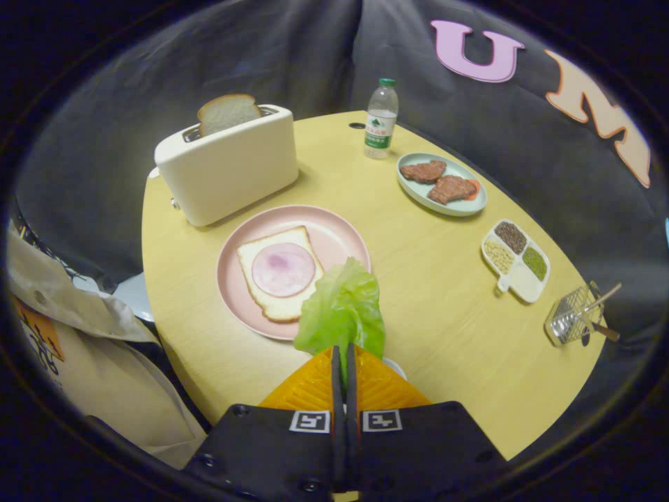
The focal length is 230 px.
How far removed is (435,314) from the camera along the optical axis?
0.932 ft

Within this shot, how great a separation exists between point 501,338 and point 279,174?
1.562 feet

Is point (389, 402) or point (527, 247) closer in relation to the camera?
point (389, 402)

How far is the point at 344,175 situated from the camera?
443 mm

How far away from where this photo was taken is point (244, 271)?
277 millimetres

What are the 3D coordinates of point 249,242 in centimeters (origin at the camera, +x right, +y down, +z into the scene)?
(-11.8, -1.5, 30.2)

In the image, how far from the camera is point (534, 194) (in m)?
0.41

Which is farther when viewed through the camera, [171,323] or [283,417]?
[171,323]

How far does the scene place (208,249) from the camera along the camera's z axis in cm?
33.1

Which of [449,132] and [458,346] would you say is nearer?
[458,346]

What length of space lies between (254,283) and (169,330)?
0.17 metres

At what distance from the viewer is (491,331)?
0.26 metres

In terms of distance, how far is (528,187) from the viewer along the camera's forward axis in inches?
16.61

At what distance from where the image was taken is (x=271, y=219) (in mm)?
335

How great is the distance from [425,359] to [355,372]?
0.665 feet

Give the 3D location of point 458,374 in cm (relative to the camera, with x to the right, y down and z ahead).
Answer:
(16.6, 19.1, 23.1)

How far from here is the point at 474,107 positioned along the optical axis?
0.42m

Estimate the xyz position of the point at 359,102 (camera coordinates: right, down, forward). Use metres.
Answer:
(0.091, -0.701, 0.740)

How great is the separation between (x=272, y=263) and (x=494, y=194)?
0.53 meters

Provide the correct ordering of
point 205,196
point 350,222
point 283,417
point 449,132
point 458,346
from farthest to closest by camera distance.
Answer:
point 449,132, point 350,222, point 205,196, point 458,346, point 283,417

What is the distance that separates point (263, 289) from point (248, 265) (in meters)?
0.04

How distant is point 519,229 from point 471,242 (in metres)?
0.14

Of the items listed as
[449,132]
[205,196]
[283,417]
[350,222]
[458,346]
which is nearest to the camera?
[283,417]
